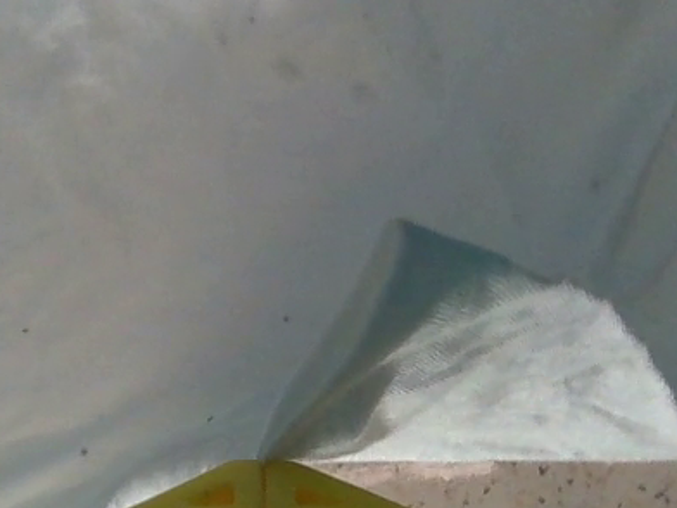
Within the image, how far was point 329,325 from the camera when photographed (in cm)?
23.9

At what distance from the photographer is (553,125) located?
0.691 ft

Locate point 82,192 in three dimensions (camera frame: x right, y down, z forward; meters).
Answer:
(-0.095, -0.023, 0.241)

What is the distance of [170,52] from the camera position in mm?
222

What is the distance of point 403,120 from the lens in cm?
21.7

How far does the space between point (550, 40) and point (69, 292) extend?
7.44 inches

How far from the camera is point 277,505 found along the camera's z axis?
0.253ft

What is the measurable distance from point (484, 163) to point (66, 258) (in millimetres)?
155

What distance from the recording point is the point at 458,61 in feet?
0.688

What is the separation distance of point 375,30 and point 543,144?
6.2 centimetres

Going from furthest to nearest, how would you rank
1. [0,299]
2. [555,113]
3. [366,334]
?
[0,299] > [366,334] > [555,113]

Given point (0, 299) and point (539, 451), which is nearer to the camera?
point (539, 451)

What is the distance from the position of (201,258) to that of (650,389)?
0.498 ft

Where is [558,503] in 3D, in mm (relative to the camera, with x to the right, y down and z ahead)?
(75, 85, 242)

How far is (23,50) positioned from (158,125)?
5.8 centimetres

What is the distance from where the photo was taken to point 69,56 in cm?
22.8

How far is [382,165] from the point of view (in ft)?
0.727

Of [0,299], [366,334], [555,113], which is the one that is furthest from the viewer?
[0,299]

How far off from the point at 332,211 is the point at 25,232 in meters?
0.120

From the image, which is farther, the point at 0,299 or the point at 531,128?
the point at 0,299

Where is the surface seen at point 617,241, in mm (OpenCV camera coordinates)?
(84, -4, 217)

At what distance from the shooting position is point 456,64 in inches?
8.28

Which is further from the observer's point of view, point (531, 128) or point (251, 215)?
point (251, 215)
